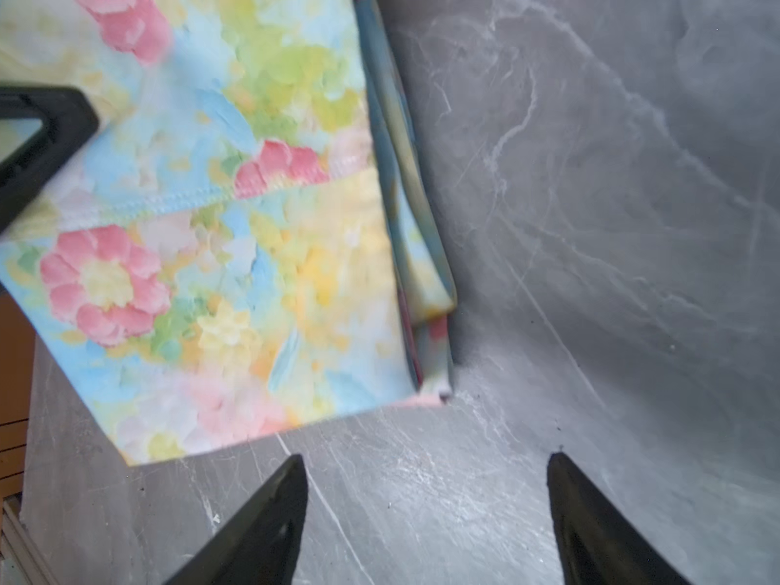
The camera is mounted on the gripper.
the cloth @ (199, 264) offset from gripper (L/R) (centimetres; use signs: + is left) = 10
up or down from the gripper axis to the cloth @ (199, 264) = up
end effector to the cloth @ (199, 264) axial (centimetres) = 7
